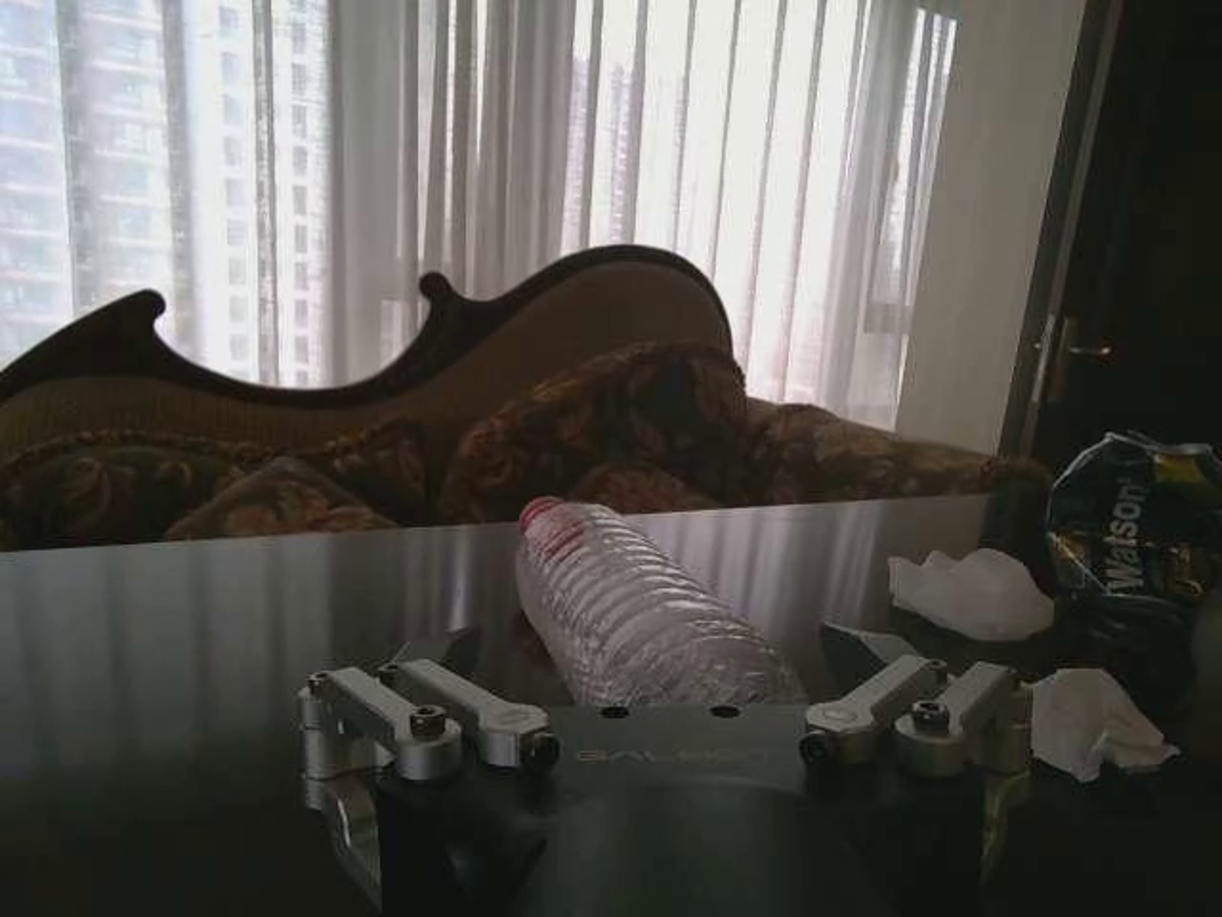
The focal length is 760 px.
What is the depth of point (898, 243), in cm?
301.5
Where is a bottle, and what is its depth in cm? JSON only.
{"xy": [631, 616], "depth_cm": 24.4}
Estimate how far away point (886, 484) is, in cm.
137.1
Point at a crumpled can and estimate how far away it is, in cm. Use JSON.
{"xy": [1117, 526], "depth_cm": 43.6}
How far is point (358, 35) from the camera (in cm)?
198.2
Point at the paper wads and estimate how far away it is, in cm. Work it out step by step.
Pixel: (976, 595)
Endpoints: (971, 553), (971, 640)
Size in the image = 640 - 553 = 87 px
Real size ~ 4.4 cm
Distance = focal length * real size / size in the image = 760 * 4.4 / 87 = 38.4 cm
